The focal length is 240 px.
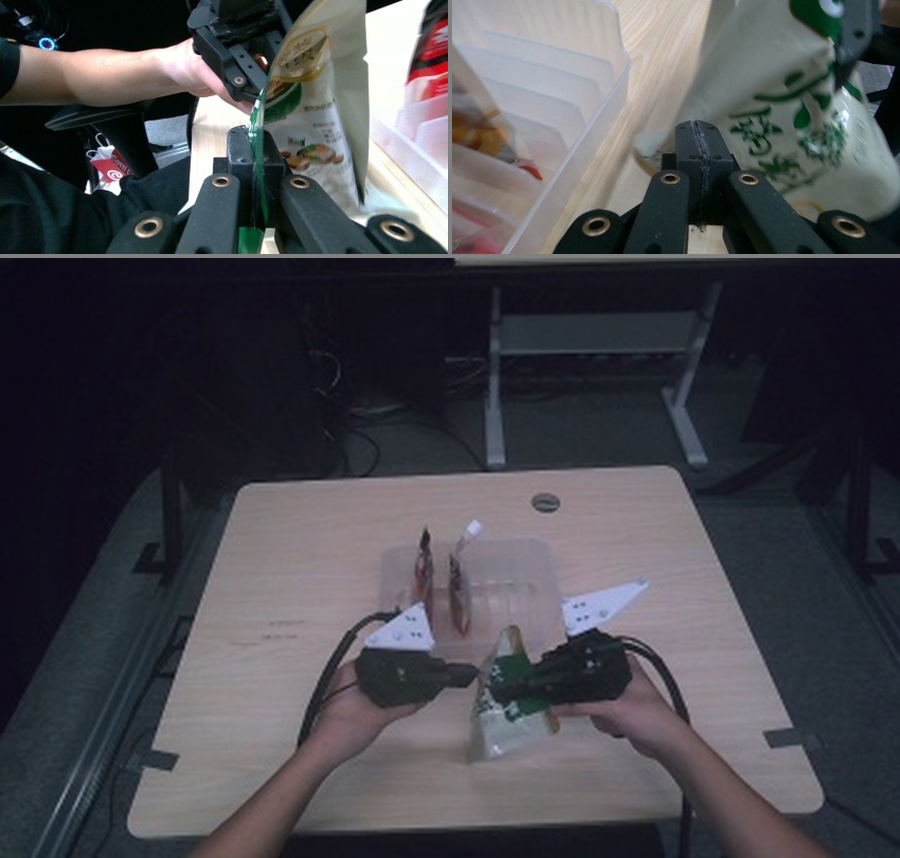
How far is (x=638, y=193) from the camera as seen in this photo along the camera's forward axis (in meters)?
0.190

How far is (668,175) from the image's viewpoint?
7.3 centimetres

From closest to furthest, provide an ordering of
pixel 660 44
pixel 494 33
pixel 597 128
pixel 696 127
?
pixel 696 127 → pixel 597 128 → pixel 494 33 → pixel 660 44

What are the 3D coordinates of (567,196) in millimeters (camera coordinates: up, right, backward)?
(-52, -82, -175)

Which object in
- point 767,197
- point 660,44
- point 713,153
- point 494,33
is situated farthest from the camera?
point 660,44

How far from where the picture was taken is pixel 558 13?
0.209 metres

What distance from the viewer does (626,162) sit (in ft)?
0.679

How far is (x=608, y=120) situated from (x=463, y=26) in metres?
0.147

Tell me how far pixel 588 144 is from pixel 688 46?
215 mm

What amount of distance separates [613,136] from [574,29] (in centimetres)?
10.4

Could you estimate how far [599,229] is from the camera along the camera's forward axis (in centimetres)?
5.7

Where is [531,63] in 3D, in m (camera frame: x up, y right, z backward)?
(0.055, -0.126, -0.203)

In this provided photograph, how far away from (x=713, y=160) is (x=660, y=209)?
0.092ft

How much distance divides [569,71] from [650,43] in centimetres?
15.2

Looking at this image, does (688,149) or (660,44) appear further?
(660,44)

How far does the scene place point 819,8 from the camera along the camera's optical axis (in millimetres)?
88

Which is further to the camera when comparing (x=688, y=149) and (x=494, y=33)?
(x=494, y=33)

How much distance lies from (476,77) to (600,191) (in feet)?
0.375

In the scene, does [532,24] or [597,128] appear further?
[532,24]

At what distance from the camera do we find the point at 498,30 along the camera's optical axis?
22.5cm

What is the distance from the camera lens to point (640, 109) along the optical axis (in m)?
0.248

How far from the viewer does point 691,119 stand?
5.07 inches

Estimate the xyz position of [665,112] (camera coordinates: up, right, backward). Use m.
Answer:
(0.015, -0.011, -0.248)
